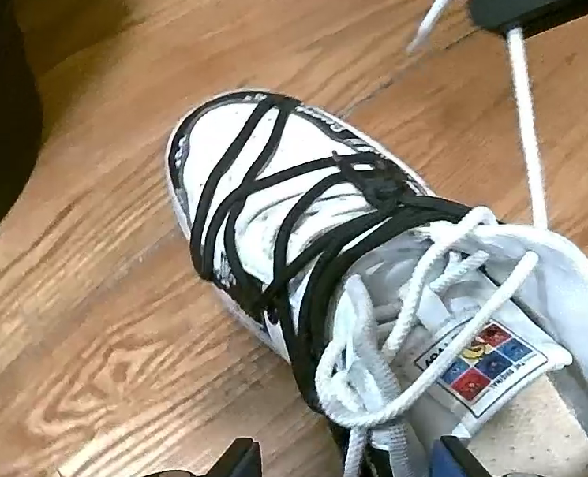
For the surface at (226, 418) and the surface at (56, 97), which is farther from the camera?
surface at (56, 97)
For the surface at (540, 9) and the surface at (185, 178), which is farther from the camera?
surface at (185, 178)
For the surface at (282, 176) and the surface at (255, 350), which is farther from the camera?
surface at (255, 350)
The surface at (578, 21) is how far from the camera, in mm? No need to be exact.
365
I need the actual distance from the surface at (578, 21) to the surface at (56, 97), not the on-screen one. Give it in mm. No need to be exact.
361
